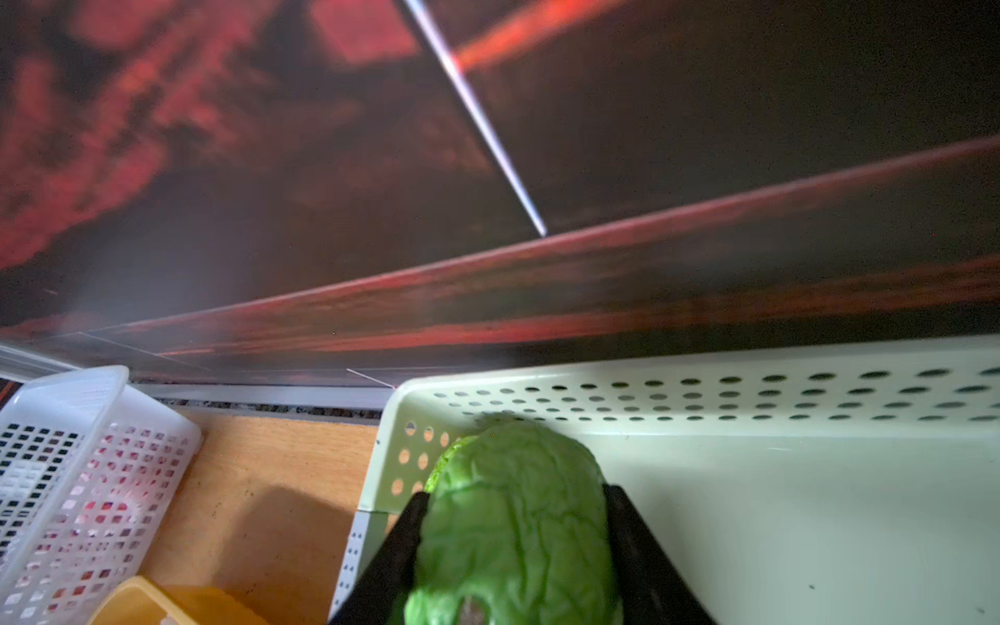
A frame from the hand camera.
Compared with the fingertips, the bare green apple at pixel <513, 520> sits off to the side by 1mm to the right.
